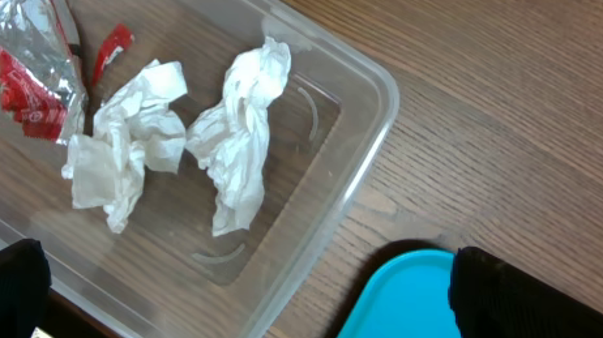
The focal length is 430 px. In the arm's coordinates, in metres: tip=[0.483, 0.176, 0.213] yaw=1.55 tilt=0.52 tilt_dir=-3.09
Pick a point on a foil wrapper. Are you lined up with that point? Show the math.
Foil wrapper: pixel (21, 29)
Spot straight below the gripper: (260, 183)
Error right in the image: about -0.177 m
Error up in the image: about 0.108 m
Image right, in the arm's axes = (cos(yaw), sin(yaw)) = (cos(1.55), sin(1.55)) = (0.021, 1.000)
Image up, in the arm's axes = (-sin(yaw), cos(yaw)) = (-1.000, 0.021)
Move = error right * image right + error up * image up = -0.177 * (0.021, 1.000) + 0.108 * (-1.000, 0.021) = (-0.112, -0.175) m
Goal = tip + move = (0.483, 0.176) + (-0.112, -0.175) = (0.371, 0.001) m
Length of the move = sqrt((-0.112)^2 + (-0.175)^2) = 0.208 m
Lined up (within 0.02 m)? 0.208 >= 0.02, so no
